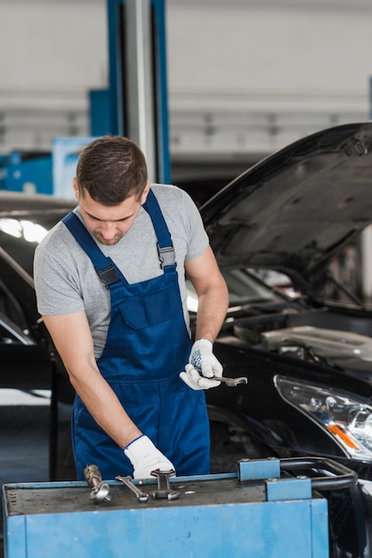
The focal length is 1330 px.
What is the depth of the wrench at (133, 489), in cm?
276.8
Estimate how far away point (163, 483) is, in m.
2.799
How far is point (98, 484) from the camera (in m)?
2.736
